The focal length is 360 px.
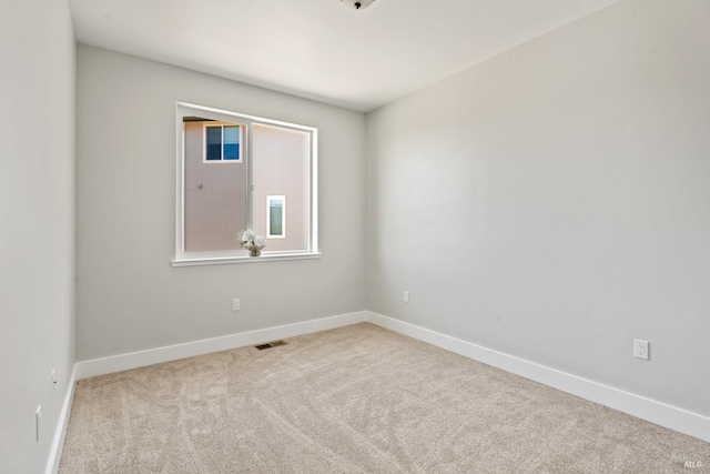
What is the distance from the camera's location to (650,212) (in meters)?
2.15

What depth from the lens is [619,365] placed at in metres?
2.28

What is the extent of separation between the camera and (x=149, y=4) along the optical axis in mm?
2303

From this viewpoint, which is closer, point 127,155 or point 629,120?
point 629,120

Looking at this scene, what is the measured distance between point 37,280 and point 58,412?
0.89 m

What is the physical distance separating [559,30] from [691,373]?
2352mm

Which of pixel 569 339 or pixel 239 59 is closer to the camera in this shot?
pixel 569 339

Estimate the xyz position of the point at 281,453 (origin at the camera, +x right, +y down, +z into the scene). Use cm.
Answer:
(-38, 111, 183)

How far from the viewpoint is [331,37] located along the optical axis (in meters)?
2.66

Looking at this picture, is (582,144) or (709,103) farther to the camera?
(582,144)

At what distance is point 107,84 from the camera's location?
9.25 feet

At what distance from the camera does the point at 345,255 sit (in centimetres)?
429

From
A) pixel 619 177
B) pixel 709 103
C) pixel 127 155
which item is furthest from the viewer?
pixel 127 155

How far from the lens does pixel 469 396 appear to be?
2.44 metres

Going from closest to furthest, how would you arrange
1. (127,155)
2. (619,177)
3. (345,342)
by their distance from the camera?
1. (619,177)
2. (127,155)
3. (345,342)

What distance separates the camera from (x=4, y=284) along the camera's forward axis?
40.0 inches

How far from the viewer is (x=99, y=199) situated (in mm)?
2797

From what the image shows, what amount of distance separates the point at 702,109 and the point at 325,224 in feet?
10.4

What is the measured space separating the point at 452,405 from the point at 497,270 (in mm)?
1202

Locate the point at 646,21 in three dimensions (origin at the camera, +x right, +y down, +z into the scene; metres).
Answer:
(1.76, -1.30, 2.14)

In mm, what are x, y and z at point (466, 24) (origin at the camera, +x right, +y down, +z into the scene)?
(787, -1496, 2506)

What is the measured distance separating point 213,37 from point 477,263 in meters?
2.80

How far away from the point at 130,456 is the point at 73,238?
5.42 feet
